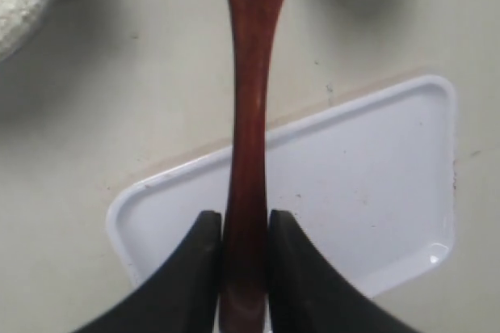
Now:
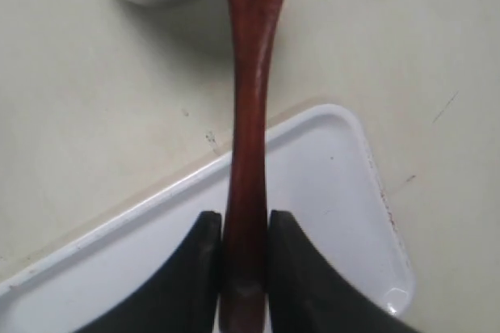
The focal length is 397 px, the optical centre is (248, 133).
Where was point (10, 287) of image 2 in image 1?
[146, 186]
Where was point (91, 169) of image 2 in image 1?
[229, 97]
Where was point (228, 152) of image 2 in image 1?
[339, 105]
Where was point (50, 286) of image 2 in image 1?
[174, 192]
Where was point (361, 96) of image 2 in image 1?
[460, 72]
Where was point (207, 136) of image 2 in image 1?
[327, 86]
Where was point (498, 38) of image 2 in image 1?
out of view
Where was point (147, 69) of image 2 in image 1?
[297, 15]
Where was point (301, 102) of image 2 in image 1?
[411, 68]
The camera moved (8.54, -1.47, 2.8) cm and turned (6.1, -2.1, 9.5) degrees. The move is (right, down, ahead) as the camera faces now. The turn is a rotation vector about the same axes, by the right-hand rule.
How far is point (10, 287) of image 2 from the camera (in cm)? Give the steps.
In image 1: (146, 186)
Lens distortion: small
Without the rotation = (146, 186) rotated by (-6.1, 2.1, -9.5) degrees = (173, 244)
Parallax in x = 173 − 10 = 163 px
Pixels from centre = 173 − 248 = -75 px
Depth = (focal length × move right − pixels from centre × move ahead) / parallax = (397 × 8.54 − (-75) × 2.8) / 163 = (3390.38 − (-210)) / 163 = 3600.38 / 163 = 22.1 cm
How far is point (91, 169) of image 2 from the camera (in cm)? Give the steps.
In image 1: (229, 97)
Lens distortion: small
Without the rotation = (229, 97) rotated by (-6.1, 2.1, -9.5) degrees = (241, 142)
Parallax in x = 241 − 91 = 150 px
Pixels from centre = 241 − 248 = -7 px
Depth = (focal length × move right − pixels from centre × move ahead) / parallax = (397 × 8.54 − (-7) × 2.8) / 150 = (3390.38 − (-19.6)) / 150 = 3409.98 / 150 = 22.7 cm
